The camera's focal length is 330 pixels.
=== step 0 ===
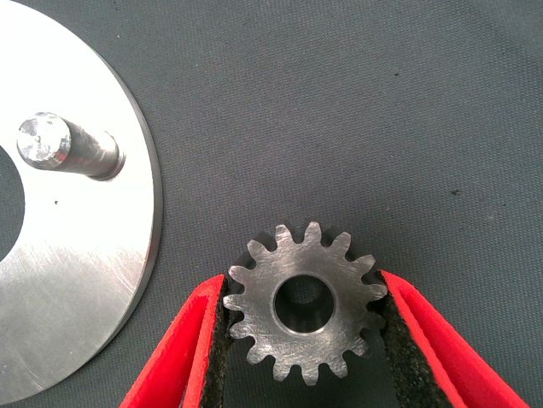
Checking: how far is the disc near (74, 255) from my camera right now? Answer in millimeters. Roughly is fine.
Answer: 105 mm.
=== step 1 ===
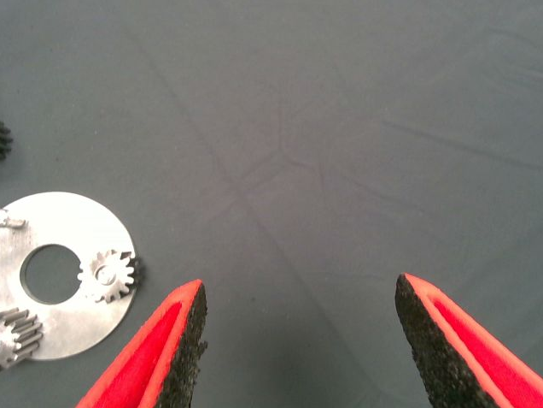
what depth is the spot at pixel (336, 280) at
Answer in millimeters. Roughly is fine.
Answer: 305 mm.
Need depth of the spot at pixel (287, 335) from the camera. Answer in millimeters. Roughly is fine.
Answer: 295 mm.
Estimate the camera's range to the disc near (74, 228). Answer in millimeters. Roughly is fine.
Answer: 279 mm.
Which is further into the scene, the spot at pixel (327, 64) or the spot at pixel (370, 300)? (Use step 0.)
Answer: The spot at pixel (327, 64).
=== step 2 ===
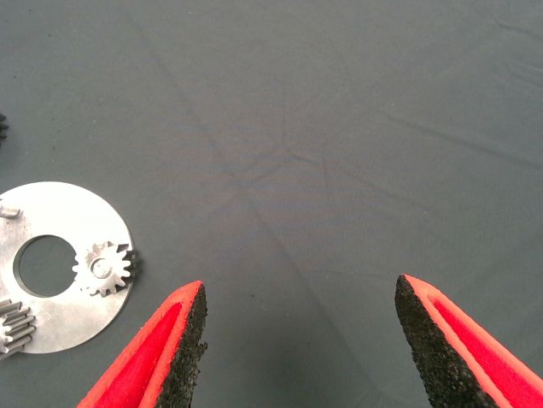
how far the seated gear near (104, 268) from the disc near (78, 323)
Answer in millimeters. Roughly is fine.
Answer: 60 mm.
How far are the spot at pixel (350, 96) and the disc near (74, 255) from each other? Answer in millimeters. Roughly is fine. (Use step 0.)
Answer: 102 mm.
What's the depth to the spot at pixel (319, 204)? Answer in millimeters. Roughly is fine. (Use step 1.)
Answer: 310 mm.
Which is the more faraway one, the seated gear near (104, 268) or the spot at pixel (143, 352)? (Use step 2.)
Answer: The seated gear near (104, 268).
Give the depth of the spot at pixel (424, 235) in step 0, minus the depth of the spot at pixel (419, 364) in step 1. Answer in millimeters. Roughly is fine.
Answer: 27 mm.
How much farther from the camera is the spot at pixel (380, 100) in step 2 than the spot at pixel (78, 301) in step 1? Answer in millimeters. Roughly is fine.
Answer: 46 mm.
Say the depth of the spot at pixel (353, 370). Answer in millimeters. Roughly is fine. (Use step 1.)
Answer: 298 mm.
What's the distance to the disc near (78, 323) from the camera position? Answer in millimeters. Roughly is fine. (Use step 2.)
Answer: 264 mm.
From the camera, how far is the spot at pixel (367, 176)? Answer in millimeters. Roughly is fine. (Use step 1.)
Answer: 318 mm.
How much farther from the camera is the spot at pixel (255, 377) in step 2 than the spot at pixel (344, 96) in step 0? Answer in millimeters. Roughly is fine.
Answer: 175 mm.
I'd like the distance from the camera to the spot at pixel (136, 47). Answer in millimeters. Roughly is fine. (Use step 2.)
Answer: 298 mm.
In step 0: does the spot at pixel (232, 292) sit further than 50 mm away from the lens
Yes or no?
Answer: Yes.
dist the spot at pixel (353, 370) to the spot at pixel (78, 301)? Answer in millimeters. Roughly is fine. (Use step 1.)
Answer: 250 mm.
